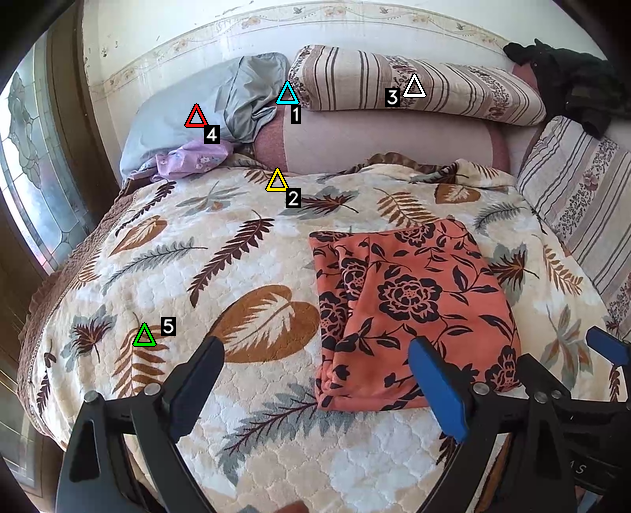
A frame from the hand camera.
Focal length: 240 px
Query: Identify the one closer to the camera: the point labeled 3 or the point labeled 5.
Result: The point labeled 5
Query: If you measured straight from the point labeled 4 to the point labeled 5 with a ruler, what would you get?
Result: Approximately 63.6 centimeters
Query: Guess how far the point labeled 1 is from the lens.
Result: Approximately 61.6 centimeters
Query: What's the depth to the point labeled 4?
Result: Approximately 55.1 centimeters
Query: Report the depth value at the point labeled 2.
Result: Approximately 56.9 centimeters
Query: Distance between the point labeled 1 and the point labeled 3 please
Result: Approximately 41.3 centimeters
